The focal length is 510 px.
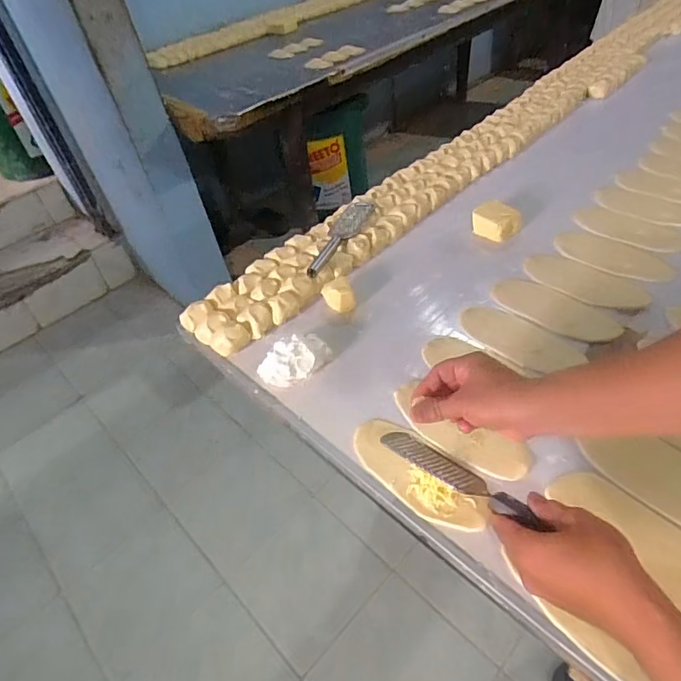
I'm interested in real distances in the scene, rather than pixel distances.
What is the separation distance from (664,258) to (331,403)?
564mm

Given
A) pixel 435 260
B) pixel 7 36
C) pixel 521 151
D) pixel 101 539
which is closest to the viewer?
pixel 435 260

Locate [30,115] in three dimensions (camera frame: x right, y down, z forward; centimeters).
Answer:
(-122.7, -89.3, 200.3)

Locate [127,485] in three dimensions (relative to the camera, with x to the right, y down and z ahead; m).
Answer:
(-0.647, 0.437, 1.610)

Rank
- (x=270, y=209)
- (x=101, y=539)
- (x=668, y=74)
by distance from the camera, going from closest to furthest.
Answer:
(x=668, y=74), (x=101, y=539), (x=270, y=209)

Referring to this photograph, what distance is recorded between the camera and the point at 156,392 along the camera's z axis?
5.948 feet

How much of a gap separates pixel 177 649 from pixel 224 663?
13.0 cm

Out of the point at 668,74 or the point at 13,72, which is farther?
the point at 13,72

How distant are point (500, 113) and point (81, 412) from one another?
1.552 metres

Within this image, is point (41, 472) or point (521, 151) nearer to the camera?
point (521, 151)

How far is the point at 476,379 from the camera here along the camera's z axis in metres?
0.485

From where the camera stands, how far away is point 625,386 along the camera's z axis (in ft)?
1.399

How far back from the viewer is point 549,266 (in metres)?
0.791

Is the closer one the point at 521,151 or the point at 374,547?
the point at 521,151

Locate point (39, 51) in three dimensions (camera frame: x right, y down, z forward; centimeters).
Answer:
(-95.2, -91.8, 158.8)

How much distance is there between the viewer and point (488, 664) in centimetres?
111.9

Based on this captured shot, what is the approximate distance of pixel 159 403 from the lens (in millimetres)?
1768

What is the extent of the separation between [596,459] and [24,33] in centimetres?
194.4

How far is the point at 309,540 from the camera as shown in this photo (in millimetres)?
1403

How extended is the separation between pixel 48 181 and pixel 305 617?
2201 millimetres

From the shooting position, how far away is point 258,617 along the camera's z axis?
1.310m

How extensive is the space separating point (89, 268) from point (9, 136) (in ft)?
2.377

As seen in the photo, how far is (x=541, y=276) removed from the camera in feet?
2.545
